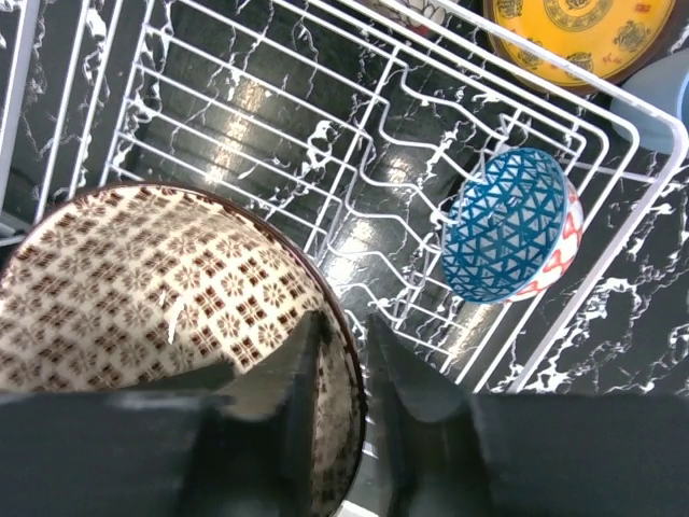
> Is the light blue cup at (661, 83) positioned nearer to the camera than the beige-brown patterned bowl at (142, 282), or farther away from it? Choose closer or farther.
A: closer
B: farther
B
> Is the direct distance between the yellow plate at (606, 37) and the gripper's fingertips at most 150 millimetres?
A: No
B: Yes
A
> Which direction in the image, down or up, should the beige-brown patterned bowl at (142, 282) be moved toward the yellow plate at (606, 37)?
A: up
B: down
A
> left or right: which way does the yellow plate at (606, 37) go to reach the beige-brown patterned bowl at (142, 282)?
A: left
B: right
A
